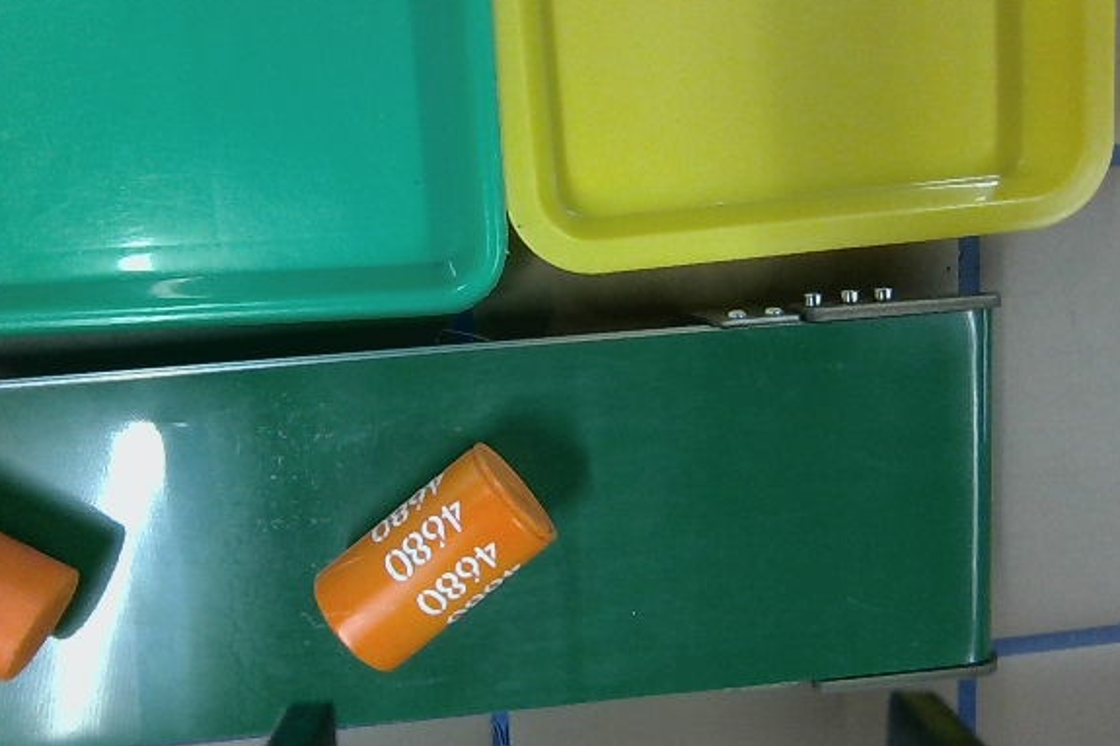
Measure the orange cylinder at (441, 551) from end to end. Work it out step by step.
True size ≈ 8.9 cm
Opposite edges: (339, 638), (523, 483)
Size in the image = √((523 - 339)² + (638 - 483)²) = 241 px
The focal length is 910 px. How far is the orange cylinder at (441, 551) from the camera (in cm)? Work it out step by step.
Depth = focal length × true size / size in the image = 910 × 8.9 / 241 = 33.6 cm
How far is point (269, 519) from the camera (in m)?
0.352
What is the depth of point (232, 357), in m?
0.405
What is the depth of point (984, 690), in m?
0.459
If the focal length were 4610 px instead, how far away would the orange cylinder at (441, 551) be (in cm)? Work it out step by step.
Depth = focal length × true size / size in the image = 4610 × 8.9 / 241 = 170.2 cm
